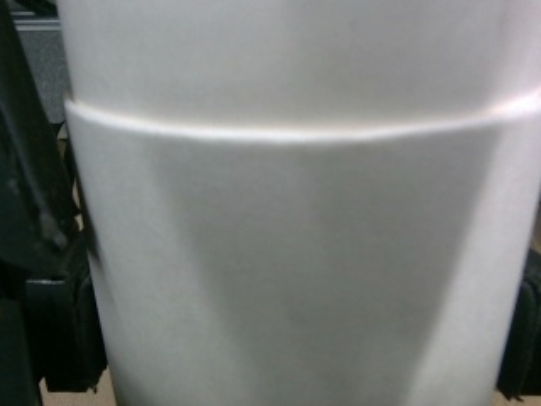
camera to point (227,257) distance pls 5 cm
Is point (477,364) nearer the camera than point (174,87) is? no
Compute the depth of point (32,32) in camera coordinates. 111 cm
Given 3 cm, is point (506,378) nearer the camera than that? no
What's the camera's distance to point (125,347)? 6 cm
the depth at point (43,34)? 111 cm
